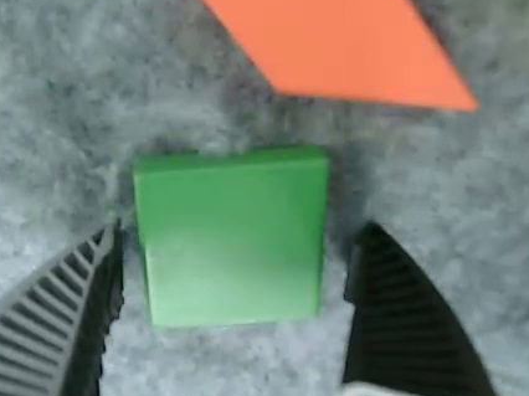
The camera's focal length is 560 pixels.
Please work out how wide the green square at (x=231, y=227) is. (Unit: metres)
0.035
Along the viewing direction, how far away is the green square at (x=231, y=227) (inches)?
4.3
